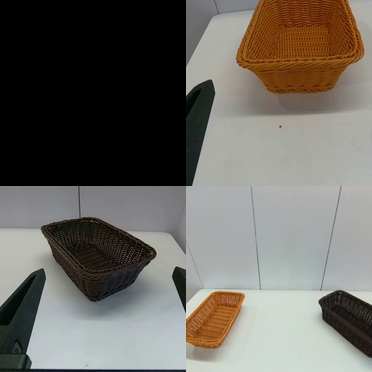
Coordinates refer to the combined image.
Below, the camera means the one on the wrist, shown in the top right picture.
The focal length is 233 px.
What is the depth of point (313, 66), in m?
0.337
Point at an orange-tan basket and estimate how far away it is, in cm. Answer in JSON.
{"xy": [301, 39], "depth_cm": 54.1}
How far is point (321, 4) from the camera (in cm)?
54.0
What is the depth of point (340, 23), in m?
0.462
